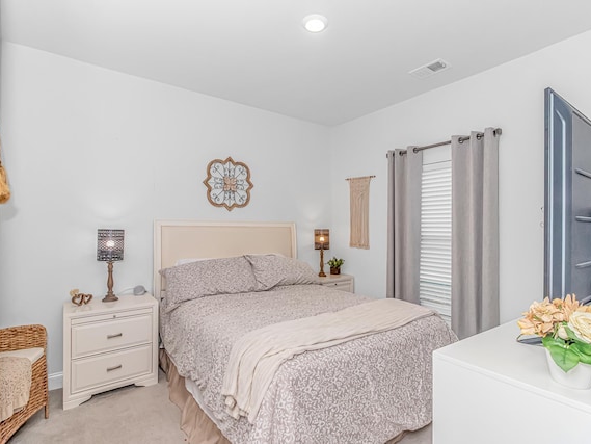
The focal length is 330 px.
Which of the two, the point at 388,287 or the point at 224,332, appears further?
the point at 388,287

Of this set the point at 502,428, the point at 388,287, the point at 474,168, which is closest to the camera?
the point at 502,428

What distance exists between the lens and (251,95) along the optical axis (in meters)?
3.53

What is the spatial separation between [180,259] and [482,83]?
325 centimetres

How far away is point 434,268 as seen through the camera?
3419 millimetres

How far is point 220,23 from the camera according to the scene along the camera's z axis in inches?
90.8

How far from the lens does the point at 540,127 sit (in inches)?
103

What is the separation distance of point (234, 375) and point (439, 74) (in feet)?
9.77

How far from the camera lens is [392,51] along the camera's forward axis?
265 centimetres

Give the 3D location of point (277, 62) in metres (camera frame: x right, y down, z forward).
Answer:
(-0.15, -1.36, 2.85)

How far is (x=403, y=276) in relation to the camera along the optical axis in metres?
3.57

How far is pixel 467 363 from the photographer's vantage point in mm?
1237

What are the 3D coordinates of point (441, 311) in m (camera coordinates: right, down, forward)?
(1.46, 0.89, 3.34)

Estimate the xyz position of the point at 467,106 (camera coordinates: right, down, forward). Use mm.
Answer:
(1598, -1070, 3096)

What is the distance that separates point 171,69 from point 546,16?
9.41 feet

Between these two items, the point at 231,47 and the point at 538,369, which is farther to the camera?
the point at 231,47

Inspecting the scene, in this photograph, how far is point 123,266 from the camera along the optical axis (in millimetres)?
3015

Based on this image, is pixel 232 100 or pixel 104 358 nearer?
pixel 104 358

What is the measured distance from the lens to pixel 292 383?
1.50m

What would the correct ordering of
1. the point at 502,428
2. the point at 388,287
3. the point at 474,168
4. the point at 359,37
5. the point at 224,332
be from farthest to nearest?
the point at 388,287, the point at 474,168, the point at 359,37, the point at 224,332, the point at 502,428

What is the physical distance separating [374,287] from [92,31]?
11.8 ft

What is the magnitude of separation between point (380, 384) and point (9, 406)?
2094mm

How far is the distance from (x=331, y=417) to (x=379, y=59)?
8.64 feet
